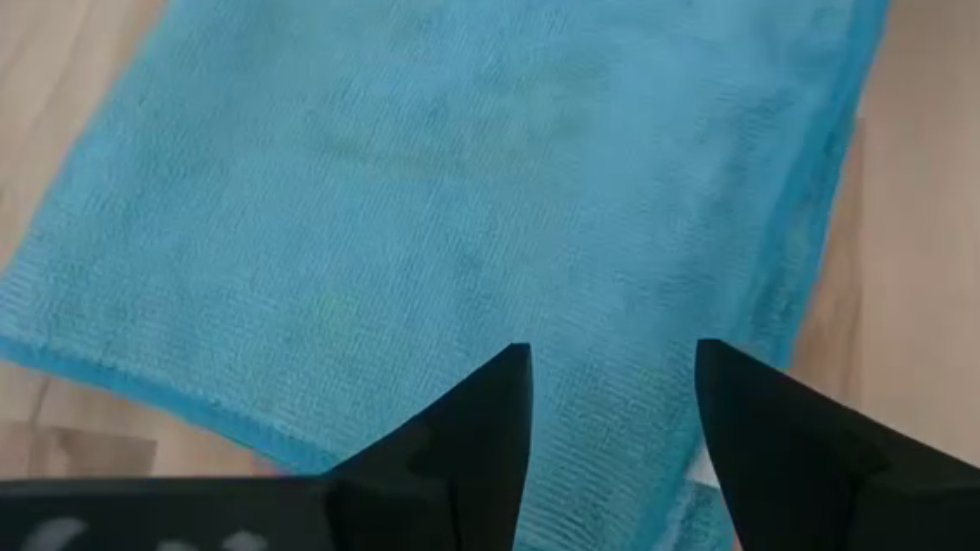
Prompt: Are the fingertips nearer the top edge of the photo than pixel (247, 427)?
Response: yes

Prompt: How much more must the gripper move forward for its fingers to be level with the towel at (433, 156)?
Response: 63 mm

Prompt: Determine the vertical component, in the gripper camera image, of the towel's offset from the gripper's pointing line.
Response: 31 mm up

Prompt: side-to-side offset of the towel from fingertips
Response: 46 mm left

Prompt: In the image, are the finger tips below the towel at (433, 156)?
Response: yes

